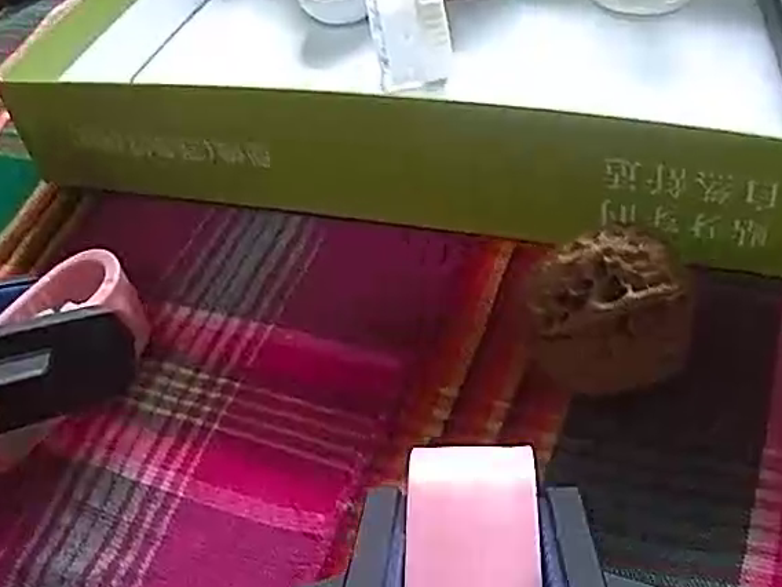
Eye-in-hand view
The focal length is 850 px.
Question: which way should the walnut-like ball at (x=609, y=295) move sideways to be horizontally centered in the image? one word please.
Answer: left

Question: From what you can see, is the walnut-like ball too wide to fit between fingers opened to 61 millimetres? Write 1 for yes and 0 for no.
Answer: 0

